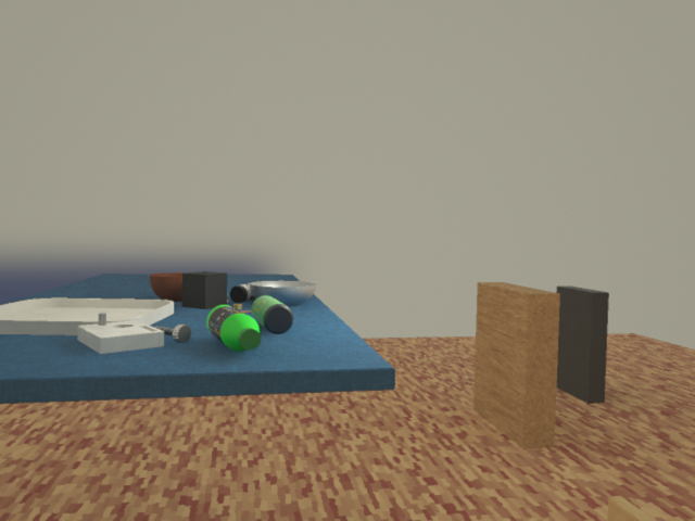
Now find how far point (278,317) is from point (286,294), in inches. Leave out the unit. 13
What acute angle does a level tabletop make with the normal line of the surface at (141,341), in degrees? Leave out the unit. 0
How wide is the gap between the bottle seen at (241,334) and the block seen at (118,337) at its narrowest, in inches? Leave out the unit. 3
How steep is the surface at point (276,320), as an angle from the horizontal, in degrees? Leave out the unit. 90
